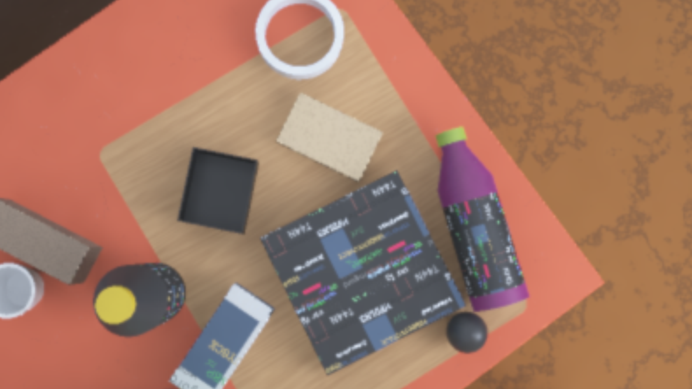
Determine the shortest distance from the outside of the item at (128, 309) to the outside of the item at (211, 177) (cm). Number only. 4.7
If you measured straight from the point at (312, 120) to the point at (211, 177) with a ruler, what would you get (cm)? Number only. 12.5
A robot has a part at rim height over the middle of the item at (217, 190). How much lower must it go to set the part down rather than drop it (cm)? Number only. 3.4
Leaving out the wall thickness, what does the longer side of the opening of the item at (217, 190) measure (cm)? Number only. 7.5
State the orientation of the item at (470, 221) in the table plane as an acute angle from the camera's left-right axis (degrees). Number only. 74
